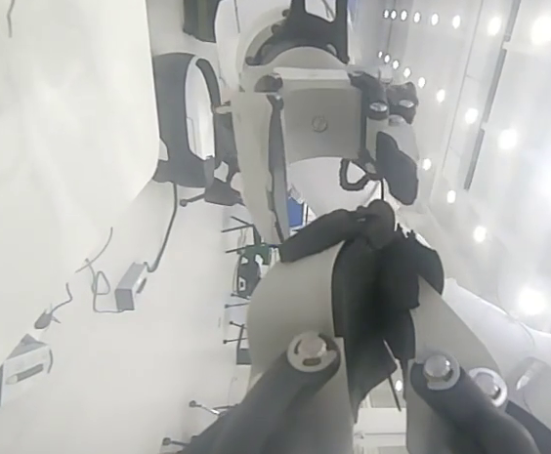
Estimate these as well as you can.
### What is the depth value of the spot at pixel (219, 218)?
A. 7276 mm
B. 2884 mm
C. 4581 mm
C. 4581 mm

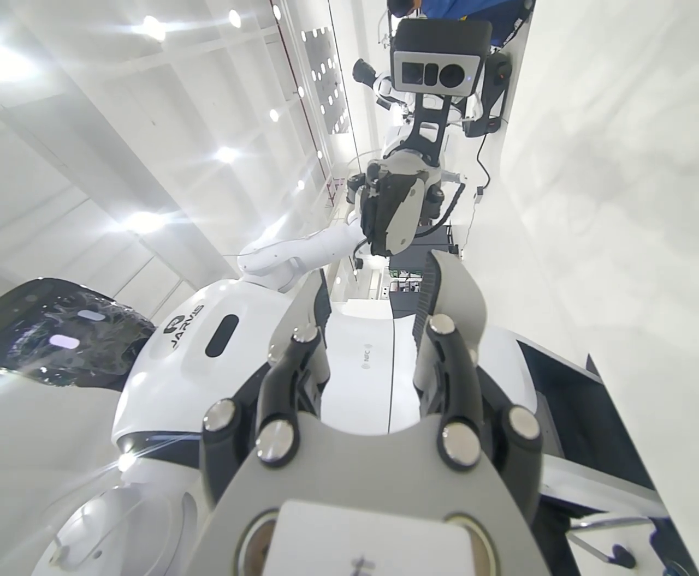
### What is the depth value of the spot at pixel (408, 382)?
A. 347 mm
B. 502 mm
A. 347 mm

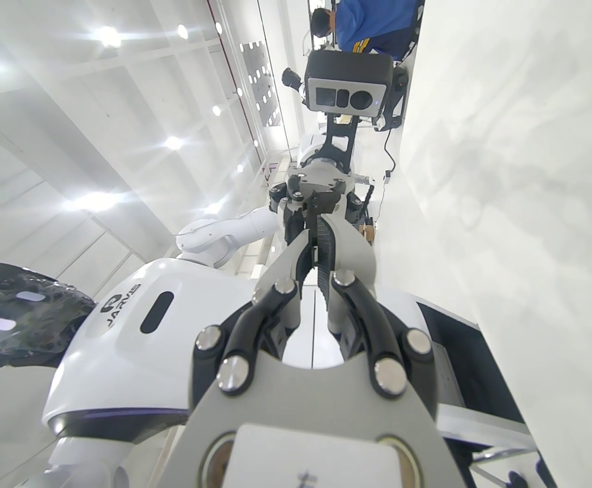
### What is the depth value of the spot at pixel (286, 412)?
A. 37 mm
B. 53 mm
B. 53 mm

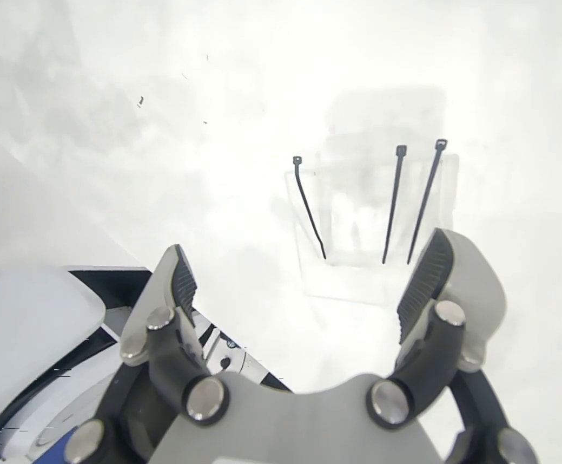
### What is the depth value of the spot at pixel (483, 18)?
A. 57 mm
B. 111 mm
B. 111 mm

